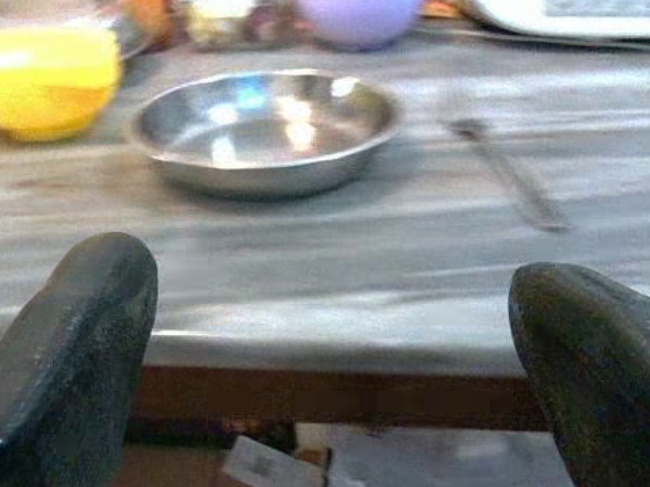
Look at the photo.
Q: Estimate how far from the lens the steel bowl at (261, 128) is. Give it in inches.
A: 14.6 inches
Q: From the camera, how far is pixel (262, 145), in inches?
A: 14.0 inches
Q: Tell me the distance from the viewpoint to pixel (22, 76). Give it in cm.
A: 34.4 centimetres
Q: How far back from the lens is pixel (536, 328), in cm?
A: 9.4 centimetres
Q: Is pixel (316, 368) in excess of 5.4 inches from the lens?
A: yes
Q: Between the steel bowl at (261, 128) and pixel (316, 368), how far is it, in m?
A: 0.200 metres
